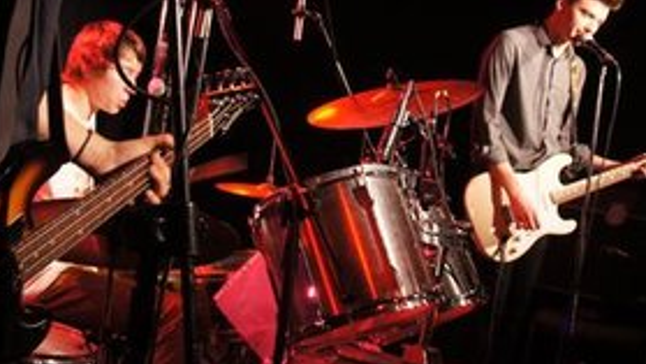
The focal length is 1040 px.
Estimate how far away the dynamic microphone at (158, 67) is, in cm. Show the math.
Edges: (159, 37), (156, 99)
Physical span parallel to the image plane ≈ 17.4 cm
Span in pixels = √((159 − 156)² + (99 − 37)²) = 62 px
Distance = focal length × physical span ÷ span in pixels = 1040 × 17.4 ÷ 62 = 291.9 cm
